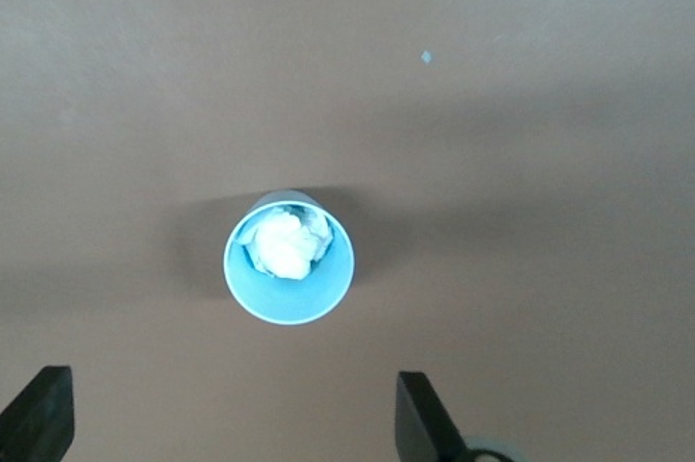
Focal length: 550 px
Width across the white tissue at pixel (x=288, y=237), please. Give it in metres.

I'd say 0.056m.

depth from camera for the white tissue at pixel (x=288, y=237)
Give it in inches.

Approximately 14.3in.

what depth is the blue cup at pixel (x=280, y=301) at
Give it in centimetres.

It's 35.9cm away.

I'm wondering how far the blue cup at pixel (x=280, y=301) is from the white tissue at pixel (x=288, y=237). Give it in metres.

I'd say 0.042m.

